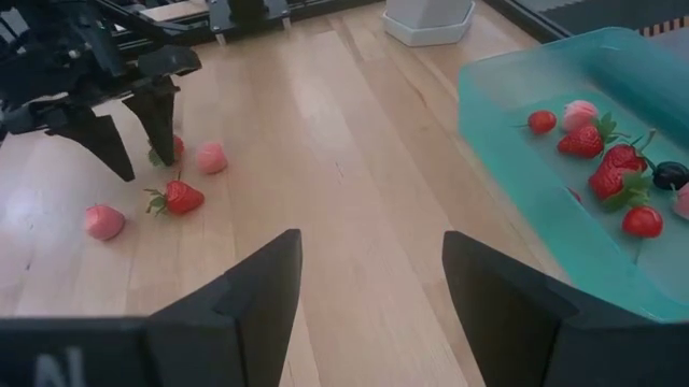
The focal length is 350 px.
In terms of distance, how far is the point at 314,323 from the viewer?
0.261 meters

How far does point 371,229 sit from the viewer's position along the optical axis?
12.12 inches

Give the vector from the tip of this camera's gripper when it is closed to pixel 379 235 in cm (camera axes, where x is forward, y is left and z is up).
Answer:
(19.4, -2.0, -1.8)

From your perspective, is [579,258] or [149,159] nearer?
[579,258]

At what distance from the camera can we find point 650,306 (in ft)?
0.661

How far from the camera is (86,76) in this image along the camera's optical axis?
0.952ft

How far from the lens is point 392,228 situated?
1.006 ft

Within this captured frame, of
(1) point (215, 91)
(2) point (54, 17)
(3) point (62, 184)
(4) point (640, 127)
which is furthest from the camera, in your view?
(1) point (215, 91)

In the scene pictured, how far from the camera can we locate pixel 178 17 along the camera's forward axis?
57.5 centimetres

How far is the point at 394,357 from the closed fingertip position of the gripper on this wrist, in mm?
163

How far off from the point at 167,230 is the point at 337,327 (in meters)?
0.189

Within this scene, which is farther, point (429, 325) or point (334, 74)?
point (334, 74)

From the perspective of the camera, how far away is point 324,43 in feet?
1.713

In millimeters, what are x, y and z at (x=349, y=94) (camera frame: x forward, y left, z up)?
(437, -6, 124)

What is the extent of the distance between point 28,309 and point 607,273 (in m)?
0.444

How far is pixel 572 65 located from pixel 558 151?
0.106 meters

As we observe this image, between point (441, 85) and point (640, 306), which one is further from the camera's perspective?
point (441, 85)

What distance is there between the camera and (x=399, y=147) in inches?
14.51

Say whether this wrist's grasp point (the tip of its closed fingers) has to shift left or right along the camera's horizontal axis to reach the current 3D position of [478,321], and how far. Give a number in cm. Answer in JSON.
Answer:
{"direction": "right", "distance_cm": 2.2}

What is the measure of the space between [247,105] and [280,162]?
0.390 feet

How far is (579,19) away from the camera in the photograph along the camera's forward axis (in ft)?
7.330

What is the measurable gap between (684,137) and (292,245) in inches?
16.34

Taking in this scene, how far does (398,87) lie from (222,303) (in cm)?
41.2

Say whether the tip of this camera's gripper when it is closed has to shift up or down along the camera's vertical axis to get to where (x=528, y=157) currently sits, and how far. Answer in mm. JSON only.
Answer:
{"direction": "up", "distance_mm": 46}

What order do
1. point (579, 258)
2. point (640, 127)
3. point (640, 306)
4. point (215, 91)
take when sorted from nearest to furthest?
point (640, 306) < point (579, 258) < point (640, 127) < point (215, 91)

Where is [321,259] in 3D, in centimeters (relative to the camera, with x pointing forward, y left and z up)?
(29.4, 1.9, -5.6)

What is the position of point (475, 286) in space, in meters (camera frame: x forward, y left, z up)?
(0.084, -0.032, -0.023)
